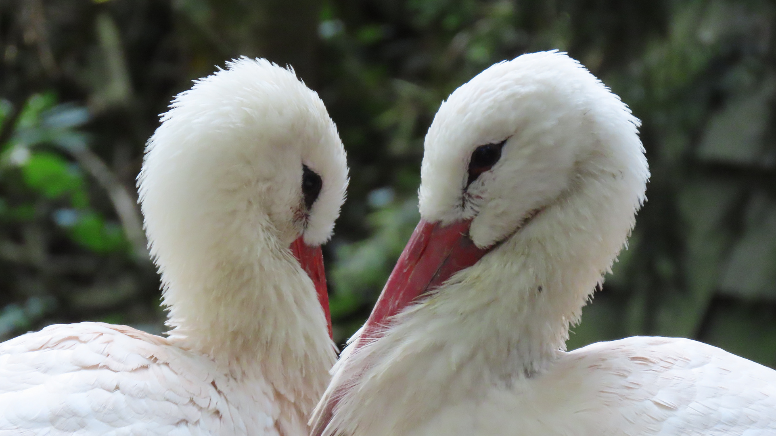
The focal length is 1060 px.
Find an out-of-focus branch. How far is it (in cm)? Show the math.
Location: (115, 197)
Edge pixels: (83, 147), (148, 257)
Size in pixels = sqrt((148 - 83)^2 + (257 - 147)^2) = 128 px
Actual size ≈ 13.0 cm
Depth = focal length * actual size / size in pixels = 1060 * 13.0 / 128 = 107.7 cm
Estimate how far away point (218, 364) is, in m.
0.511
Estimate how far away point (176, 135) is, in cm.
51.1
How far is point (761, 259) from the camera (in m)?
0.984
